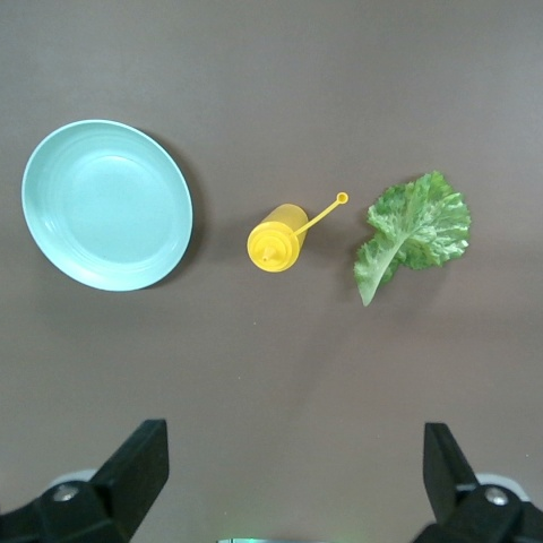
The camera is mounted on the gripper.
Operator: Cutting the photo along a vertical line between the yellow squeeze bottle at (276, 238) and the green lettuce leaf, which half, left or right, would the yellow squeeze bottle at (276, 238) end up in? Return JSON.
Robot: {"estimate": "left"}
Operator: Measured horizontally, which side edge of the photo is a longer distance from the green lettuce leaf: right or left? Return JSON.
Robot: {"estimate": "left"}
